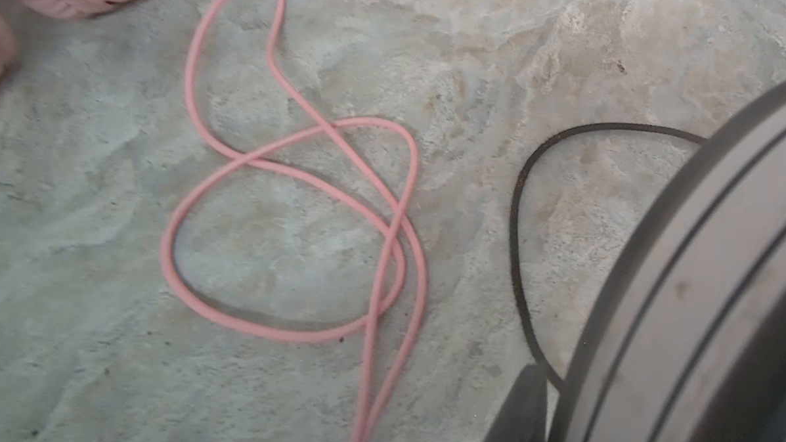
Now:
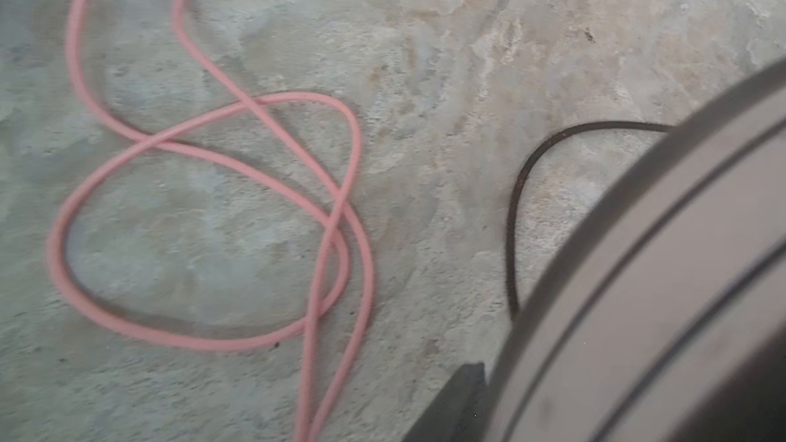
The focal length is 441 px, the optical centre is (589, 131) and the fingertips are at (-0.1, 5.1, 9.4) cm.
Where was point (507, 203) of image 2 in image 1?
[546, 219]
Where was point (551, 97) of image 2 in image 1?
[586, 123]
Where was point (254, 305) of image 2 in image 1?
[323, 303]
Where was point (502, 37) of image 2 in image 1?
[541, 69]
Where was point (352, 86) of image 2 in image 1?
[411, 113]
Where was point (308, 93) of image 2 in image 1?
[373, 119]
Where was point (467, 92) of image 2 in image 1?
[510, 118]
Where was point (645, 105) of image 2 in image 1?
[674, 130]
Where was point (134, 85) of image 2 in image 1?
[233, 111]
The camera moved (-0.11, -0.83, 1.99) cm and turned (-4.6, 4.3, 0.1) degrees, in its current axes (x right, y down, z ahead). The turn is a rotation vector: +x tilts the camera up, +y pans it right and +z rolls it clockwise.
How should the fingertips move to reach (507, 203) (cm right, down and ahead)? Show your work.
Same point in image 1: (546, 219)
Lens distortion: small, but non-square pixels can throw off triangulation
Estimated depth: about 22.9 cm
Right of the camera: about -4.2 cm
Down from the camera: about 3.5 cm
Offset = (right, down, depth) - fingertips = (-4.2, 3.5, 22.9) - (-0.1, 5.1, 9.4) = (-4.1, -1.6, 13.5) cm
Is that point where the fingertips would close? no
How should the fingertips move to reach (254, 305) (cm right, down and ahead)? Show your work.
Same point in image 1: (323, 303)
Lens distortion: small
Without the rotation = (323, 303) rotated by (4.6, -4.3, -0.1) degrees = (284, 271)
Disparity in y = 271 - 305 = -34 px
Pixels from centre = 271 - 131 = 140 px
Depth = (focal length * move down - pixels from centre * move ahead) / disparity = (441 * (-0.83) - 140 * 1.99) / (-34) = (-366.03 - 278.6) / (-34) = -644.63 / (-34) = 19.0 cm
Right of the camera: about -14.4 cm
Down from the camera: about 7.0 cm
Offset = (right, down, depth) - fingertips = (-14.4, 7.0, 19.0) - (-0.1, 5.1, 9.4) = (-14.3, 1.9, 9.6) cm
Is that point where the fingertips would close? no
